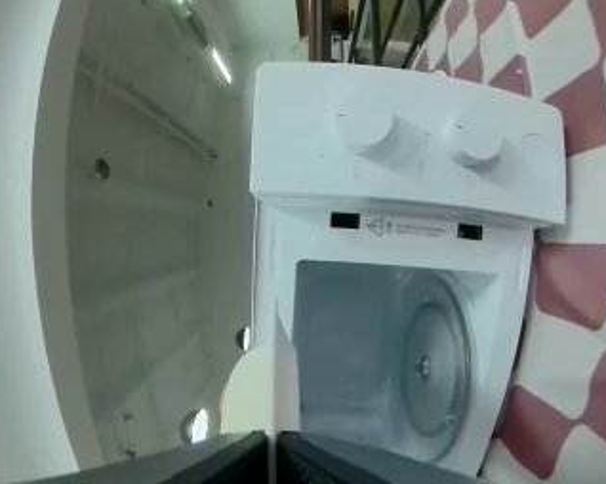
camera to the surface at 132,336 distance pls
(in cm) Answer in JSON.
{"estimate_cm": 312.3}

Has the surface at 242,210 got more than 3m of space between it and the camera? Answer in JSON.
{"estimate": true}

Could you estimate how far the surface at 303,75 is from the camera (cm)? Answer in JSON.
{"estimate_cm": 19.3}

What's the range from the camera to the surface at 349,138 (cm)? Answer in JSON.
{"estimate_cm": 17.7}

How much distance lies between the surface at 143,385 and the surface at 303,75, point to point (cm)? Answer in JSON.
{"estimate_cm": 412.4}

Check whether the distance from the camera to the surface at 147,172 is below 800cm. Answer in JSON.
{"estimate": true}

